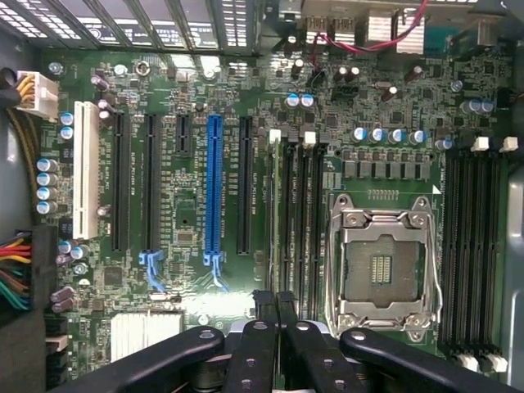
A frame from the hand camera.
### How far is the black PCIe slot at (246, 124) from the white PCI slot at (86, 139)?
roughly 10.1 cm

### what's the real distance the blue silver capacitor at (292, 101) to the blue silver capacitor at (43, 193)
roughly 17.2 cm

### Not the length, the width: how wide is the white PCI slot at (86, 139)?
roughly 1.4 cm

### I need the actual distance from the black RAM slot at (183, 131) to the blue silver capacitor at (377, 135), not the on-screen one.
roughly 12.8 cm

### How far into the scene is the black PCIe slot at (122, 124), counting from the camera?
roughly 20.5 cm

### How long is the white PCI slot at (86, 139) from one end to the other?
roughly 8.5 cm

